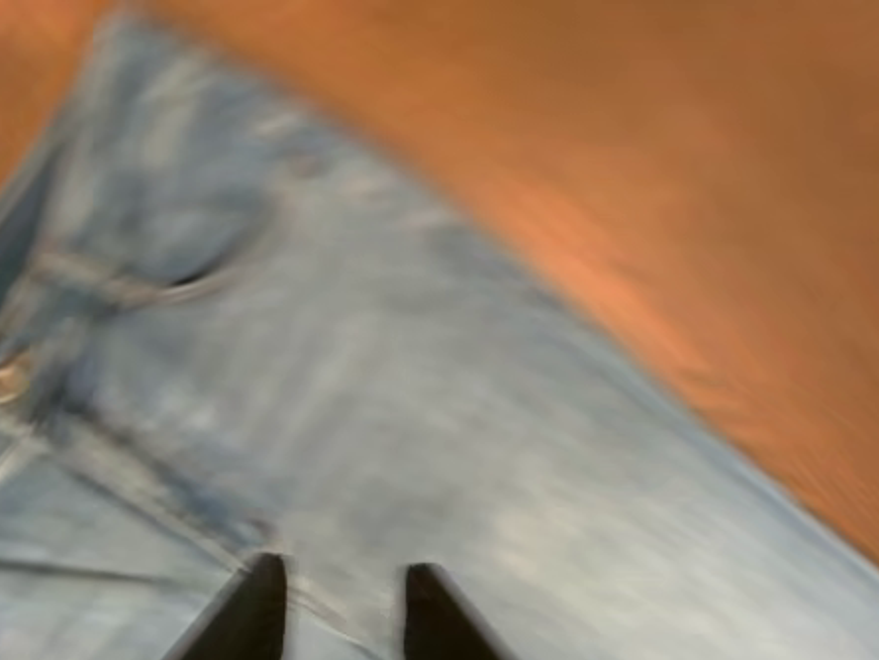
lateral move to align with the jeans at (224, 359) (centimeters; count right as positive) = -6
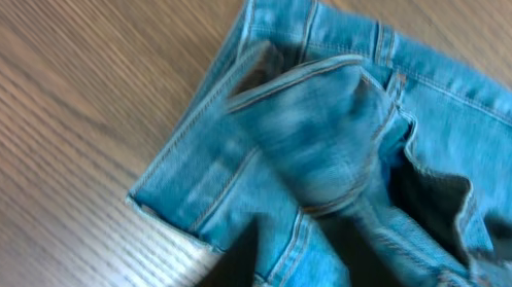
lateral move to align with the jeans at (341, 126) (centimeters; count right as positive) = +2
